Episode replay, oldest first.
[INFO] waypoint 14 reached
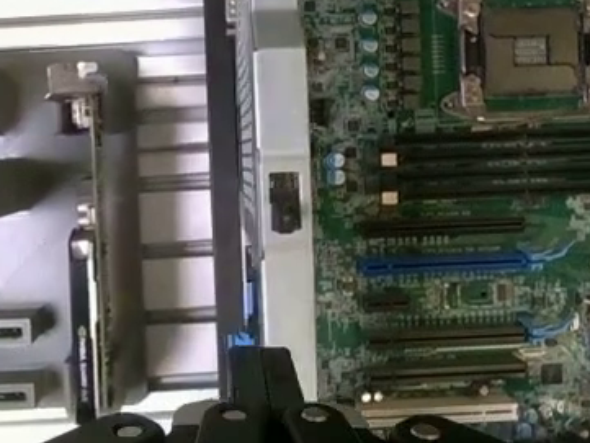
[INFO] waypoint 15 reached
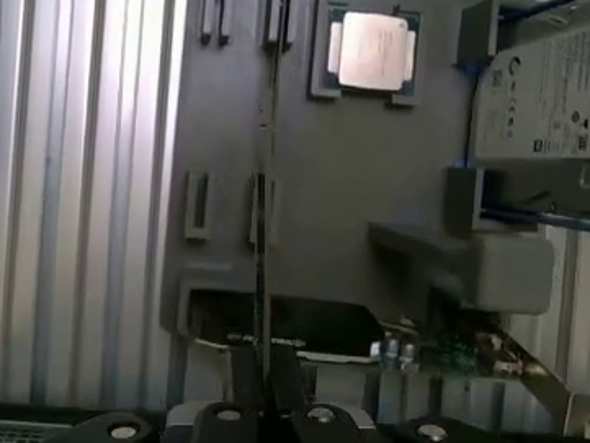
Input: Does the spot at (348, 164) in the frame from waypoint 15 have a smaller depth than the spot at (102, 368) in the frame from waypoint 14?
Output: No.
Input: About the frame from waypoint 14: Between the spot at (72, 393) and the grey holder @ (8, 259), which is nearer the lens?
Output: The spot at (72, 393).
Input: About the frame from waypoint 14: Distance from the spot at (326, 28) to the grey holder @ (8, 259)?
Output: 223 millimetres.
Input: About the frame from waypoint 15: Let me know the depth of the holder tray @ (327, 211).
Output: 383 millimetres.
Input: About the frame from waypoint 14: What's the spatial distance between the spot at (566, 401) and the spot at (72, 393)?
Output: 273 millimetres.
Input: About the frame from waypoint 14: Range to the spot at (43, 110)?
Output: 352 millimetres.
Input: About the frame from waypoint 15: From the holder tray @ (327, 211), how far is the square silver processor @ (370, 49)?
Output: 96 millimetres.
